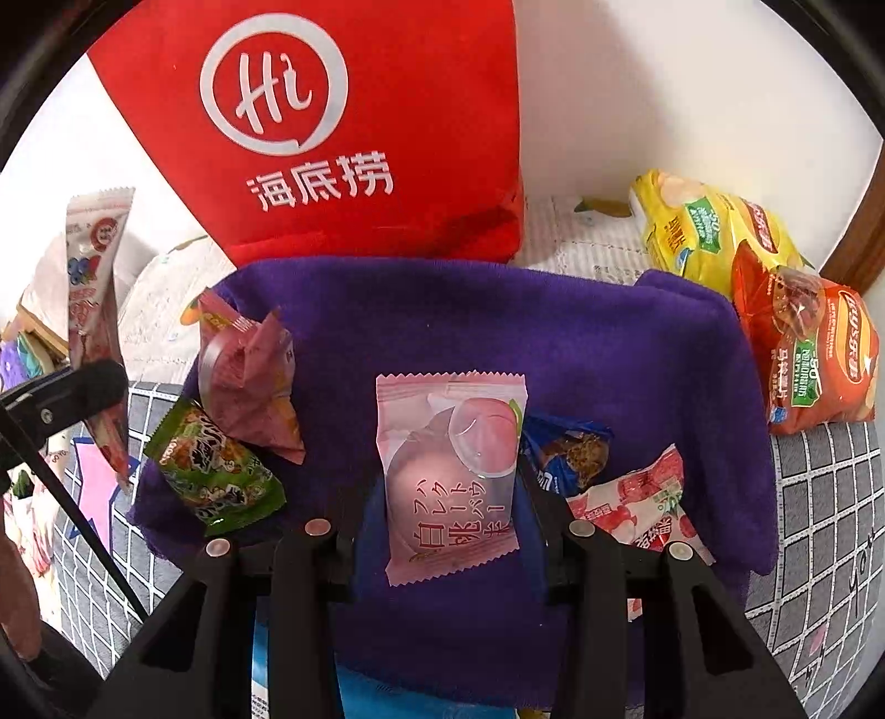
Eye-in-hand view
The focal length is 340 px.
[INFO] grip width for the pink peach snack pack at pixel 447,430: 4.0 centimetres
[INFO] the pink foil packet at pixel 247,358-the red paper bag at pixel 360,125 closer to camera: The red paper bag
